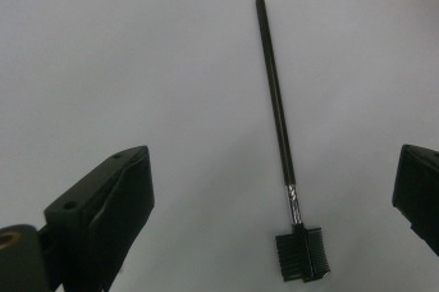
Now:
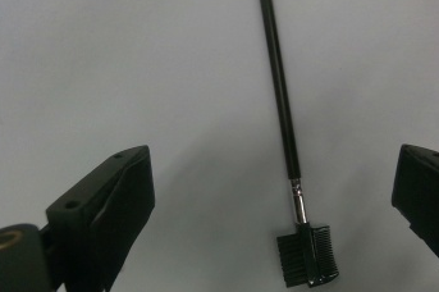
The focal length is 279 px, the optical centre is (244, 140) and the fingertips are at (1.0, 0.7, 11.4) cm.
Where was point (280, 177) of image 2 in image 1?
[277, 183]
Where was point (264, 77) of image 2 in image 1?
[264, 96]
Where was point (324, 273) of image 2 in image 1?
[317, 270]
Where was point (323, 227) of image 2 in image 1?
[315, 229]
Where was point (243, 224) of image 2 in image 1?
[245, 224]
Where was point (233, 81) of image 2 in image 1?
[238, 99]
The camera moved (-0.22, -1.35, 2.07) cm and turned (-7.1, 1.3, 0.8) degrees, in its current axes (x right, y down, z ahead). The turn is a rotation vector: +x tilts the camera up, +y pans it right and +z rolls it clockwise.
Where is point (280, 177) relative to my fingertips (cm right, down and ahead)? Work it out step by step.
Same point in image 1: (277, 183)
Lens distortion: small
With the camera's turn undone = (277, 183) rotated by (7.1, -1.3, -0.8) degrees = (271, 148)
Shift in y = 148 - 177 = -29 px
Pixels from centre = 148 - 140 = 8 px
Depth = (focal length × move down - pixels from centre × move ahead) / shift = (279 × (-1.35) - 8 × 2.07) / (-29) = (-376.65 - 16.56) / (-29) = -393.21 / (-29) = 13.6 cm
Right of the camera = (x - centre x) × depth / focal length = (280 - 244) × 13.6 / 279 = 1.8 cm
Down from the camera = (y - centre y) × depth / focal length = (177 - 140) × 13.6 / 279 = 1.8 cm
Offset = (right, down, depth) - fingertips = (1.8, 1.8, 13.6) - (1.0, 0.7, 11.4) = (0.8, 1.1, 2.2) cm
Would closing now pinch that exact spot? no
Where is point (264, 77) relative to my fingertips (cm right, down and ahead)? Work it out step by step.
Same point in image 1: (264, 96)
Lens distortion: small
With the camera's turn undone = (264, 96) rotated by (7.1, -1.3, -0.8) degrees = (257, 60)
Shift in y = 60 - 77 = -17 px
Pixels from centre = 60 - 140 = -80 px
Depth = (focal length × move down - pixels from centre × move ahead) / shift = (279 × (-1.35) - (-80) × 2.07) / (-17) = (-376.65 - (-165.6)) / (-17) = -211.05 / (-17) = 12.4 cm
Right of the camera = (x - centre x) × depth / focal length = (264 - 244) × 12.4 / 279 = 0.9 cm
Down from the camera = (y - centre y) × depth / focal length = (77 - 140) × 12.4 / 279 = -2.8 cm
Offset = (right, down, depth) - fingertips = (0.9, -2.8, 12.4) - (1.0, 0.7, 11.4) = (-0.1, -3.5, 1.0) cm
Would closing now pinch that exact spot? no
